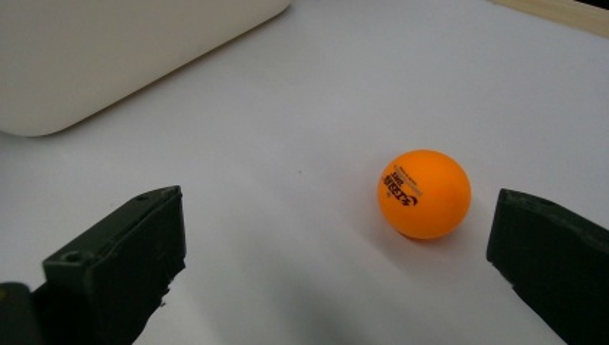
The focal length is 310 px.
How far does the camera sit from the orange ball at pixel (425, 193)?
Roughly 12.5 cm
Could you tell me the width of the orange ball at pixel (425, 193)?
Roughly 3.9 cm
